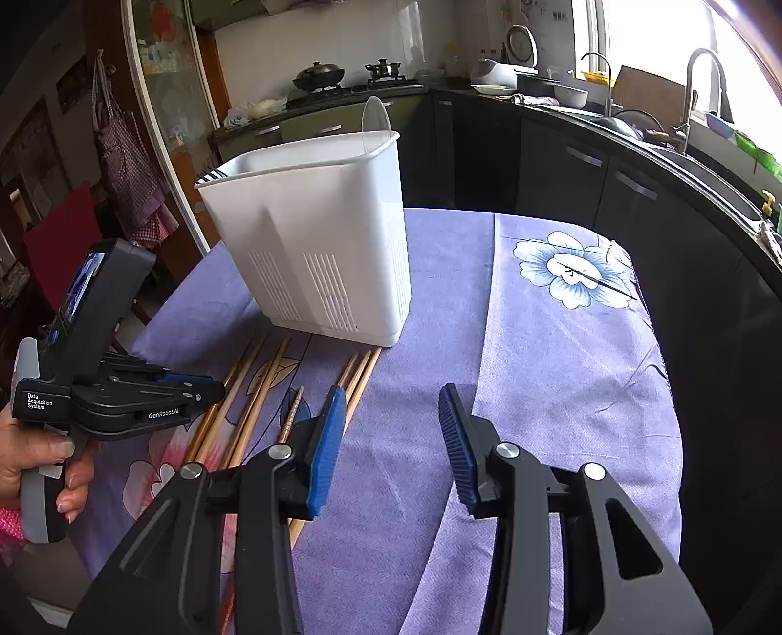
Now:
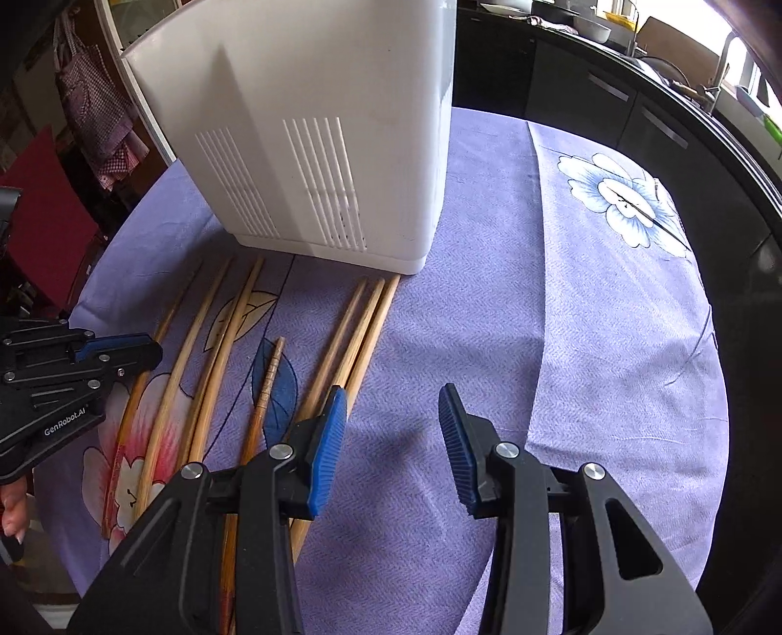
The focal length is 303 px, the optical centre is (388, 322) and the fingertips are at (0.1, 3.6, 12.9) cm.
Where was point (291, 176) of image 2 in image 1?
[309, 285]
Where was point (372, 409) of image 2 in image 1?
[360, 432]
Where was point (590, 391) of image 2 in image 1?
[516, 419]
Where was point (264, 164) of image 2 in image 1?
[293, 277]
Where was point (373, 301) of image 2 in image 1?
[362, 364]
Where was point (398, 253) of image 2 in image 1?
[378, 333]
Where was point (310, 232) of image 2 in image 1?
[321, 319]
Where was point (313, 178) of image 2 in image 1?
[322, 287]
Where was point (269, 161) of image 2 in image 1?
[296, 276]
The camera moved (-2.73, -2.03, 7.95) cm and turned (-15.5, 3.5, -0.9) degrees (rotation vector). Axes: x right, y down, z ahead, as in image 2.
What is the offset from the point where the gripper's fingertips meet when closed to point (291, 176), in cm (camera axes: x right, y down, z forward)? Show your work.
Same point in image 1: (309, 285)
Lens distortion: too large to triangulate
Depth by eye ≈ 11.5 cm
Right of the camera ≈ -4.2 cm
Down from the camera ≈ -6.3 cm
From the fingertips = (right, down, depth) − fingertips = (-4.2, -6.3, 11.5) − (0.1, 3.6, 12.9) = (-4.3, -9.9, -1.4) cm
Is that point where the fingertips would close? no
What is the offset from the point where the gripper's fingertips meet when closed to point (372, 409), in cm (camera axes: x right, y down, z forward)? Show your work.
Same point in image 1: (360, 432)
Lens distortion: too large to triangulate
Depth by eye ≈ 13.7 cm
Right of the camera ≈ -0.7 cm
Down from the camera ≈ 4.1 cm
From the fingertips = (right, down, depth) − fingertips = (-0.7, 4.1, 13.7) − (0.1, 3.6, 12.9) = (-0.8, 0.5, 0.8) cm
Is that point where the fingertips would close? maybe
